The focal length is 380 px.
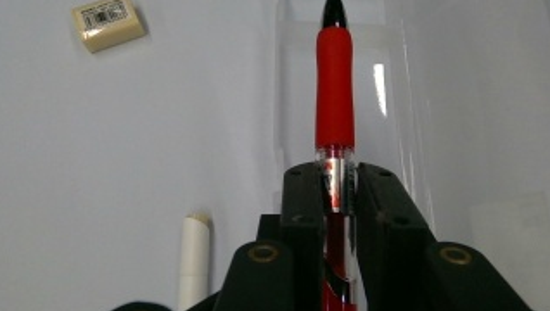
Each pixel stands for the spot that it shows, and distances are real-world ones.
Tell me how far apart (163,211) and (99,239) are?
3.3 centimetres

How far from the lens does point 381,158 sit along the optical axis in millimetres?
202

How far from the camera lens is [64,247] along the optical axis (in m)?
0.19

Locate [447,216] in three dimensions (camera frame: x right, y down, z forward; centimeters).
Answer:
(9.1, 3.2, 19.1)

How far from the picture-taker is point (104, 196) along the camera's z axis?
195 millimetres

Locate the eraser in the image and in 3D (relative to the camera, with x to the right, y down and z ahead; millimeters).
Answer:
(109,19), at (-91, -75, 214)

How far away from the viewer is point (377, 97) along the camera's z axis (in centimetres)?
21.4

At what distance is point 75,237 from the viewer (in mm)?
188

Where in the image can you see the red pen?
[334, 88]

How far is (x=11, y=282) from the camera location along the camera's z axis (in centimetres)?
18.1

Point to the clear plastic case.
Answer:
[485, 132]

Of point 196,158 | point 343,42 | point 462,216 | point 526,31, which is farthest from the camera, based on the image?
point 196,158

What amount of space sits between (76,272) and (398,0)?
0.781ft

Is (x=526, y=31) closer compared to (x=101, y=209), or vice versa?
(x=526, y=31)

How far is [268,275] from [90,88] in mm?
191

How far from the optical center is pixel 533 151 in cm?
13.2

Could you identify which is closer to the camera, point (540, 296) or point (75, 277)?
point (540, 296)

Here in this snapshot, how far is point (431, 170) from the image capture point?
20.0cm

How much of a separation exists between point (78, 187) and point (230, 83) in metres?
0.10

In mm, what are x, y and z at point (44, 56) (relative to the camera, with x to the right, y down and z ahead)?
(-130, -56, 221)
